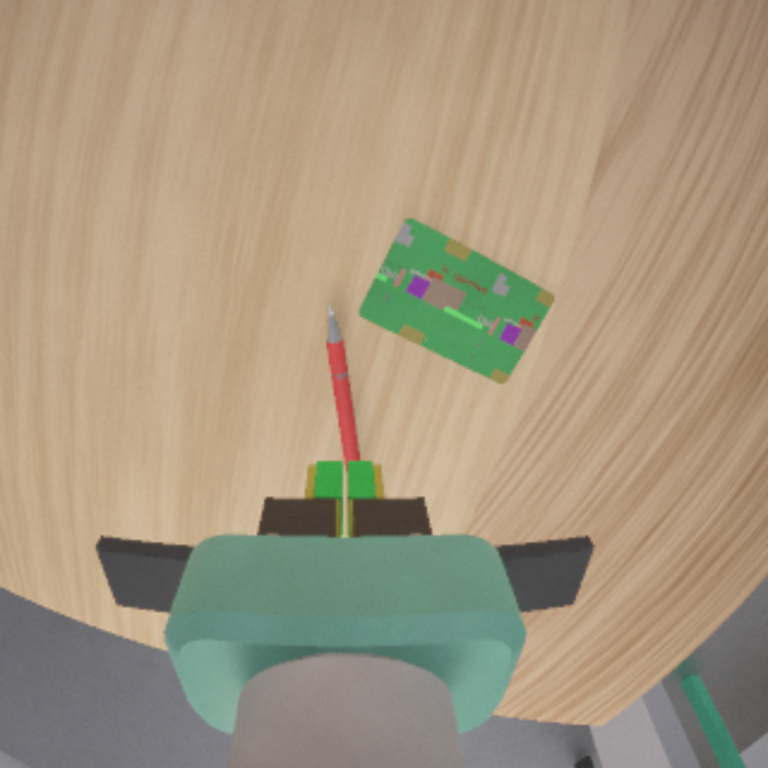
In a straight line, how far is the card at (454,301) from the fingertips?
11.1 centimeters.
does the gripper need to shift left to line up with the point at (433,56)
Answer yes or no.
No.
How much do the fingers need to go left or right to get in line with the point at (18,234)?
Left 18.2 centimeters.
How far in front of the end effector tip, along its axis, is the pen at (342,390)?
8.2 centimeters.
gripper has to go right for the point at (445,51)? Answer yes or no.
Yes.
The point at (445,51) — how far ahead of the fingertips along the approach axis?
9.0 centimeters.
